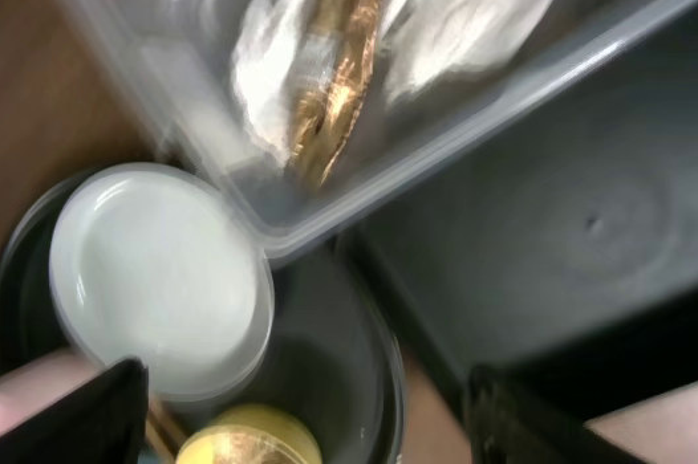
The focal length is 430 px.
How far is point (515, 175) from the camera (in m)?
0.27
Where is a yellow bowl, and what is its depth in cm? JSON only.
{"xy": [255, 435], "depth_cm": 30.9}
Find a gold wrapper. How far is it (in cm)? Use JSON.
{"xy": [328, 106], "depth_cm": 25.9}
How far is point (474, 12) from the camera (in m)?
0.23
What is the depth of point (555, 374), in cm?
29.2
